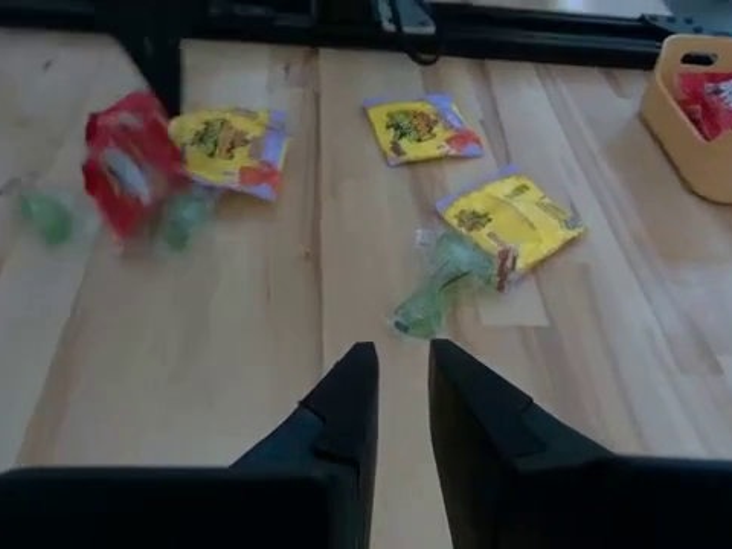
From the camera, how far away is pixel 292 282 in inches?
11.49

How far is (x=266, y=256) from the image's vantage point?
0.990ft

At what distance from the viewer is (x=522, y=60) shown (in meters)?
0.493

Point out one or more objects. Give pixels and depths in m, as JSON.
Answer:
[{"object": "green wrapper", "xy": [427, 305], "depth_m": 0.288}]

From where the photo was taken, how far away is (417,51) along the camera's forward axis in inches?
18.72

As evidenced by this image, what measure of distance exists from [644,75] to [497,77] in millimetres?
159

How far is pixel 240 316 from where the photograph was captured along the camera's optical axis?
0.896ft

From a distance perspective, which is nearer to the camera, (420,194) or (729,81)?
(420,194)

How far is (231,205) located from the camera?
1.065 ft

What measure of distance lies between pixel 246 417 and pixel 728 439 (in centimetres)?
24.9

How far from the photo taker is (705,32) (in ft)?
1.711

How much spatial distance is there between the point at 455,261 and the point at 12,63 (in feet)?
1.296

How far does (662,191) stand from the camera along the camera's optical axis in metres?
0.390

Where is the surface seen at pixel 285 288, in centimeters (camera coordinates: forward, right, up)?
(28.9, -4.7, -0.8)

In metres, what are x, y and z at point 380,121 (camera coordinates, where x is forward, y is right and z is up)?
(0.394, 0.011, 0.121)

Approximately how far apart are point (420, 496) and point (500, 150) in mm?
275

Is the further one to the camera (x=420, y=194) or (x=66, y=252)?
(x=420, y=194)

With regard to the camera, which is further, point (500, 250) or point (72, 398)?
point (500, 250)
